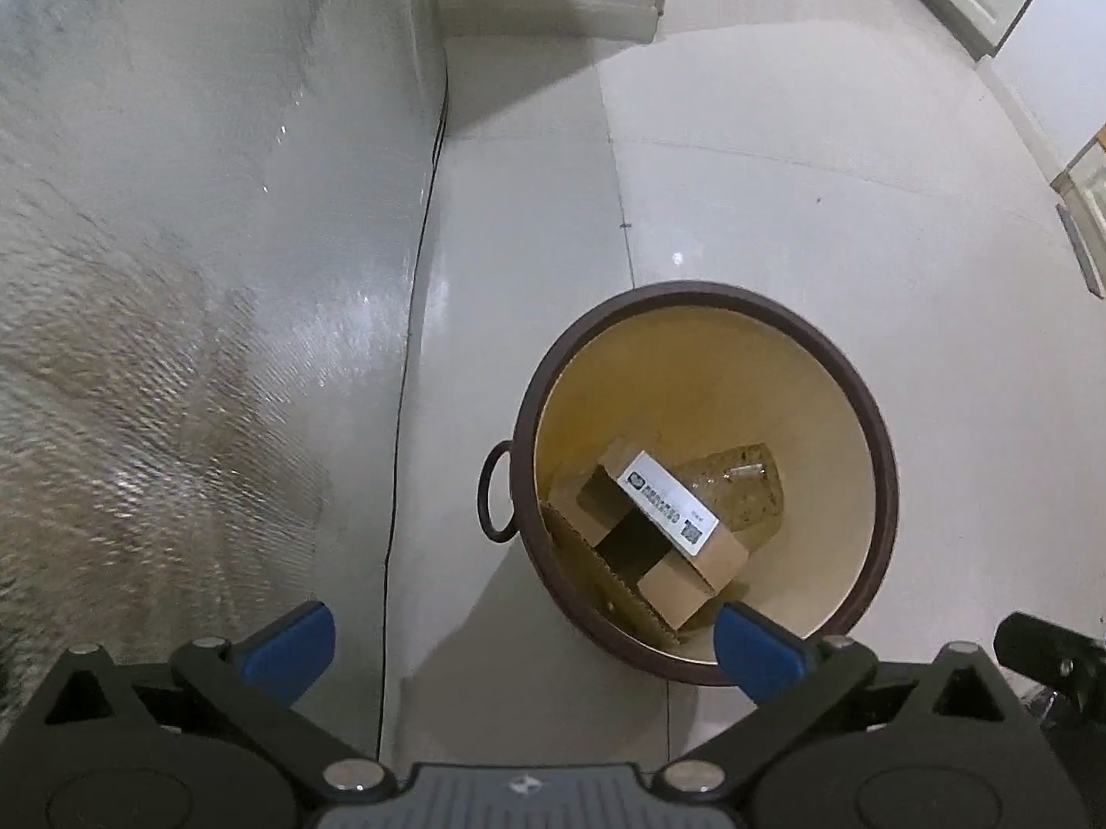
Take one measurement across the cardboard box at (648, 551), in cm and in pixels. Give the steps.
Real size: about 13.3 cm
Endpoints: (568, 473), (703, 604)
Apparent size = sqrt((703 - 568)^2 + (604 - 473)^2) = 188 px
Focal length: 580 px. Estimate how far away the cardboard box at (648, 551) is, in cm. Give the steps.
Depth = focal length * real size / apparent size = 580 * 13.3 / 188 = 41.0 cm
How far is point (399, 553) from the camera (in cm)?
55.1
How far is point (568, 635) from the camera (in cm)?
54.0
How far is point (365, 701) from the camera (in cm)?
45.1
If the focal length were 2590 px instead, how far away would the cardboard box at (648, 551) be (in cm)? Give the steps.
Depth = focal length * real size / apparent size = 2590 * 13.3 / 188 = 183.2 cm
